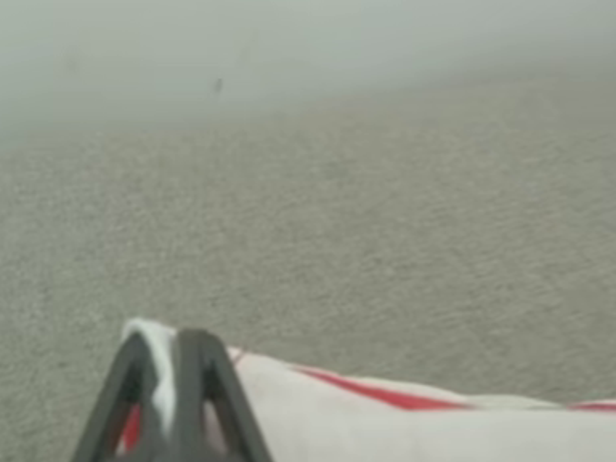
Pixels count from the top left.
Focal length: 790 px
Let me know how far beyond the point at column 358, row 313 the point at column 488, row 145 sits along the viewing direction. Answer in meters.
Just about 0.097 meters.

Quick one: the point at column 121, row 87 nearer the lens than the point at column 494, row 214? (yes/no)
No.

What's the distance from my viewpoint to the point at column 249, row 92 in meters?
Approximately 0.439 meters.

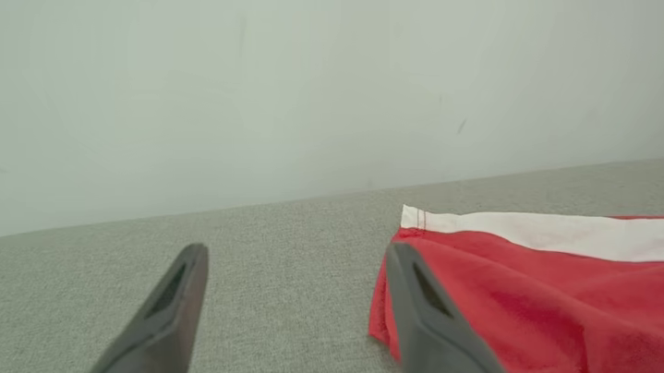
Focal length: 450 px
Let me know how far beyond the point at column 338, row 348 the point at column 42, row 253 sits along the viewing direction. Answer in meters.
Just about 0.105 meters.

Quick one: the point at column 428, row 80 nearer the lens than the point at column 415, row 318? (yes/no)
No.

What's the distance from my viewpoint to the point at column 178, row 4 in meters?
Approximately 0.444 meters.

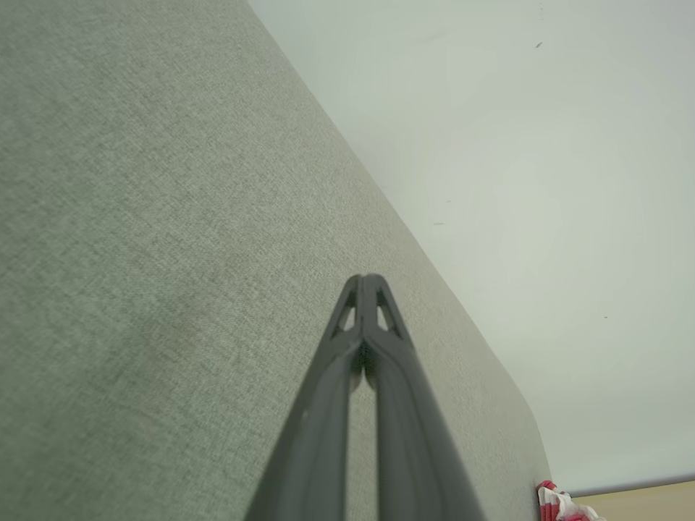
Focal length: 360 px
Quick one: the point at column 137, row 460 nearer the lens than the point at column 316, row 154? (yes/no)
Yes.

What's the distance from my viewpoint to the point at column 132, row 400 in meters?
Approximately 0.109 meters.

